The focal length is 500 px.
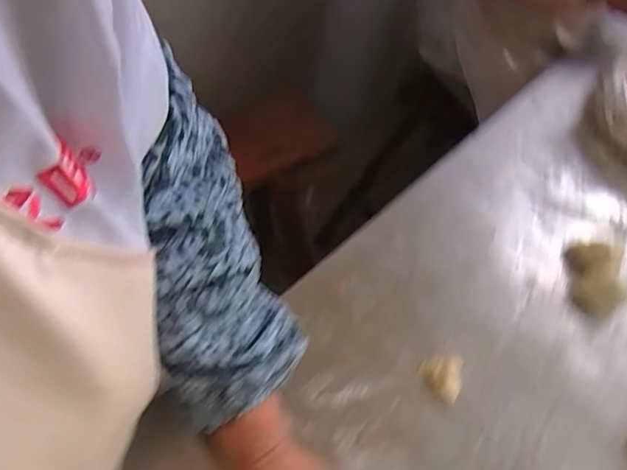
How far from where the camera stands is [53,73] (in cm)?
20.8

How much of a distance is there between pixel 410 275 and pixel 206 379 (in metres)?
0.245

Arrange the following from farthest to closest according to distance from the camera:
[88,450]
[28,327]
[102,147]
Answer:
[88,450] → [102,147] → [28,327]

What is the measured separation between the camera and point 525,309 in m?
0.514

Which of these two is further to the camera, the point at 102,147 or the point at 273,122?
the point at 273,122

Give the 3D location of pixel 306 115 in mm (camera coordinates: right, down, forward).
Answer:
(-11, -212, 895)

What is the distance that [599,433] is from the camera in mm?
463

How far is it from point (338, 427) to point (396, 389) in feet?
0.213

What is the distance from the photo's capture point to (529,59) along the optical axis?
83.7 centimetres

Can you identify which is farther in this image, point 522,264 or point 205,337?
point 522,264

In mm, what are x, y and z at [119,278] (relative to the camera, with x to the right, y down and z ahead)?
(-96, 22, 255)

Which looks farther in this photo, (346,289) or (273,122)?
(273,122)

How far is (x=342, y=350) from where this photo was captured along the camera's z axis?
0.476 metres

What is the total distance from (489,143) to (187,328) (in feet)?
1.494

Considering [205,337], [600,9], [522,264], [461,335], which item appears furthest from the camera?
[600,9]

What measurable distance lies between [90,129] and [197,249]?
0.464 ft

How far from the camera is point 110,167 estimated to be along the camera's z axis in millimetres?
239

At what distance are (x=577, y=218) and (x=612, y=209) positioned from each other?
2.18 inches

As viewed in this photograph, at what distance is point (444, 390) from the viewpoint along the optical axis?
18.15 inches

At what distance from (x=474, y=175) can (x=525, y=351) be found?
0.217 m

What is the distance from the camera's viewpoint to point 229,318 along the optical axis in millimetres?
374

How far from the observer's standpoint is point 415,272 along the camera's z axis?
1.709ft

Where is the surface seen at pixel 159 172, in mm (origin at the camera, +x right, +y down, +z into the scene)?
(-92, -37, 305)
